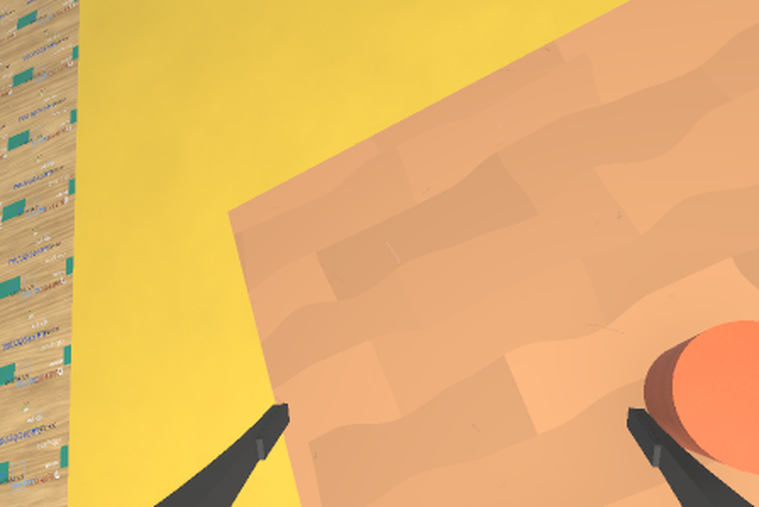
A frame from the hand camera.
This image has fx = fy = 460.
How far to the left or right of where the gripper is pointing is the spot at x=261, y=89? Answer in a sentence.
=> For the fingers to line up with the spot at x=261, y=89, the hand should shift 9.9 cm to the left.
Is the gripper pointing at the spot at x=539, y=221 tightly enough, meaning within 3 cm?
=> no
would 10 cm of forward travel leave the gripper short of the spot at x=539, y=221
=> no
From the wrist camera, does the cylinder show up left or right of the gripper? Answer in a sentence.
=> To line up with the cylinder, the gripper must shift right.
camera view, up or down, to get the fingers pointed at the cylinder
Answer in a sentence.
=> For pointing at the cylinder, the required shift in the wrist image is up.
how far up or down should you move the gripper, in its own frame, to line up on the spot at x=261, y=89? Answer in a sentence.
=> Aligning the fingers with the spot at x=261, y=89, as seen in the wrist camera, takes a vertical move of 11.3 cm up.
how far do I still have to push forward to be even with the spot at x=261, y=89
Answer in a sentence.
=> Moving straight along its axis, the tool tip reaches the level of the spot at x=261, y=89 after 11.4 cm.
